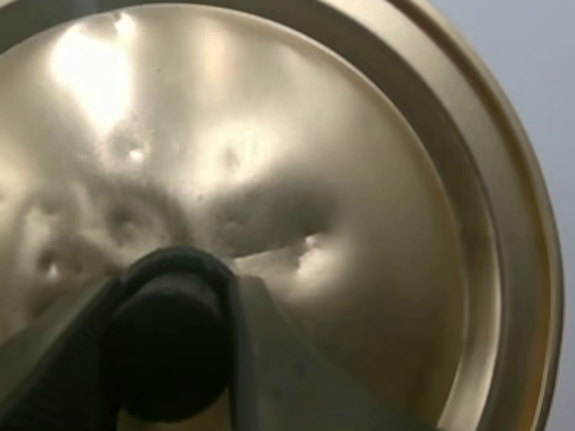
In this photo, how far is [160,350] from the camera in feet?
0.367

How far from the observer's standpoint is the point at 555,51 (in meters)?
0.395

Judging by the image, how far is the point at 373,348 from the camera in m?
0.155

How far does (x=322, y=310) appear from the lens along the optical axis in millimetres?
152

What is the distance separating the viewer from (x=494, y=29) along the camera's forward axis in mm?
395
